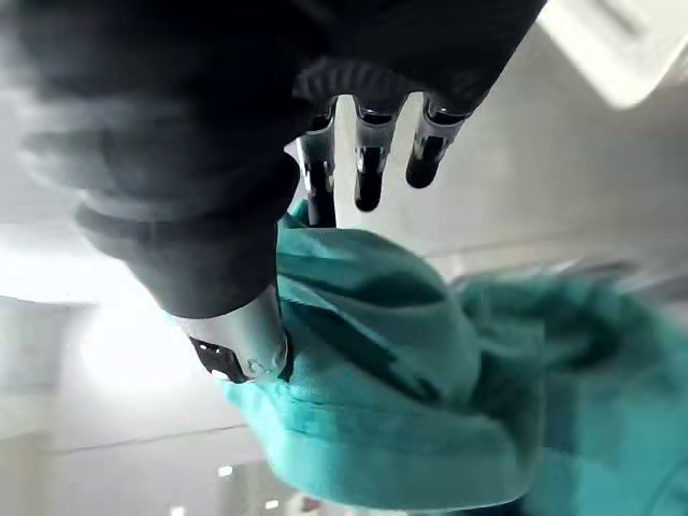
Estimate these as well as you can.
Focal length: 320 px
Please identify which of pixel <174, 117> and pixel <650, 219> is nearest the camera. It looks like pixel <174, 117> is nearer.
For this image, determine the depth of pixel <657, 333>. Pixel <657, 333> sits about 18.0 cm away.
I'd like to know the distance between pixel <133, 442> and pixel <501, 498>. Best guess: 135.2 cm.
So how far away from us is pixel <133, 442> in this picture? Looks like 111.7 cm.
